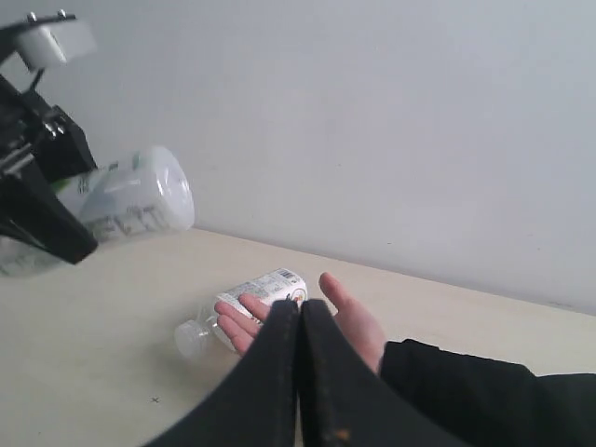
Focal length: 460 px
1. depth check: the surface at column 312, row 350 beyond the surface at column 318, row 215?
No
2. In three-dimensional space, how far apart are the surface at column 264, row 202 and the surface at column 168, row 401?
38.5 cm
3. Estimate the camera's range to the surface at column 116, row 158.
86.4 cm
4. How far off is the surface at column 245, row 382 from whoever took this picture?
7.8 cm
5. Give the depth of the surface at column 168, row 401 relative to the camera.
48.0 cm
